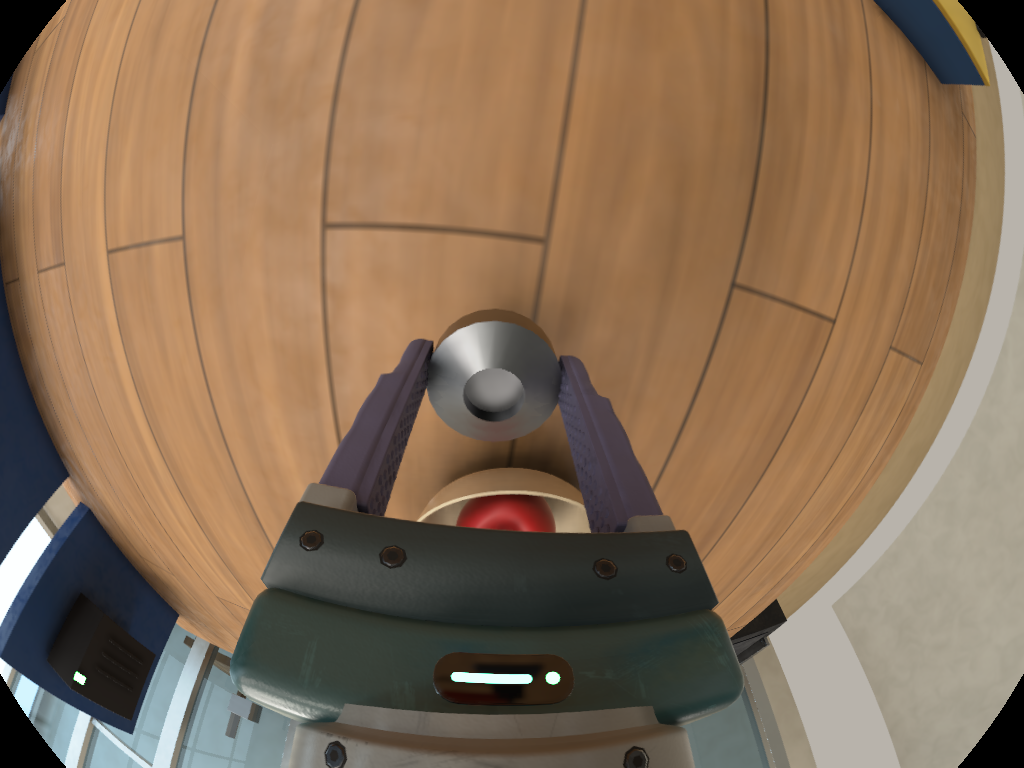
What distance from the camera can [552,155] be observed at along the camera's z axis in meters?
0.163

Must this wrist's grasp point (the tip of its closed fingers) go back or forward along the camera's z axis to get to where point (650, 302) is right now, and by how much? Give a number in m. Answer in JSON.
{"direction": "forward", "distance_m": 0.037}

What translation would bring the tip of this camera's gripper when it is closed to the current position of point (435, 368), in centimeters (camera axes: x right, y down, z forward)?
(-2.4, 0.3, -2.1)

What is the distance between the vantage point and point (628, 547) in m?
0.060

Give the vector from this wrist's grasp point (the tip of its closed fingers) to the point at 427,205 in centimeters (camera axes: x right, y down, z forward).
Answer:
(-3.9, -8.8, 0.7)

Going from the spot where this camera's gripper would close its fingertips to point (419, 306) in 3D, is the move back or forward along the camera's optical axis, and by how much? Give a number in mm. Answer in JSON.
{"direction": "forward", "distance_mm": 34}

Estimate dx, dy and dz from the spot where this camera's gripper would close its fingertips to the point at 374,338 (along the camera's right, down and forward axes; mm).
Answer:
(-79, -19, 43)

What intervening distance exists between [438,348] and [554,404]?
0.057 metres

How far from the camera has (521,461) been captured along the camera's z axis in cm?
26.0

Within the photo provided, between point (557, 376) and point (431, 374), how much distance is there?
5.4cm

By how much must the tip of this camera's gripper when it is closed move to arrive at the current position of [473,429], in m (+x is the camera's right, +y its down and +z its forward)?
(-0.010, 0.031, -0.008)

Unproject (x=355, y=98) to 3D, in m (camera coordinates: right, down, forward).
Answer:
(-0.088, -0.160, 0.140)

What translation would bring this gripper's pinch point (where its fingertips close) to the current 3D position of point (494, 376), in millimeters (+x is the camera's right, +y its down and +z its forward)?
(0, 7, -16)

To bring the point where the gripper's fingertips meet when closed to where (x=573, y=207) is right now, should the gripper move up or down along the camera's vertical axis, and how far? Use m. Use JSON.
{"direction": "up", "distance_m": 0.088}

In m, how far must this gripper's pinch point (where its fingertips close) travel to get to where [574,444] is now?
0.062

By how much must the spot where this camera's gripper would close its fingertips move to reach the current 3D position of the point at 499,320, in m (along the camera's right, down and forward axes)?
(0.003, -0.016, -0.026)

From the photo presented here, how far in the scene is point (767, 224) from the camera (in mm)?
177

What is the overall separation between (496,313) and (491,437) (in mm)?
57

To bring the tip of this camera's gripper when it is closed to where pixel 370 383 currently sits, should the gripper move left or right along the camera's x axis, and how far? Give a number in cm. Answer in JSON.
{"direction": "left", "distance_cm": 8.7}

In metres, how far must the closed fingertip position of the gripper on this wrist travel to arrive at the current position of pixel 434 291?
0.065
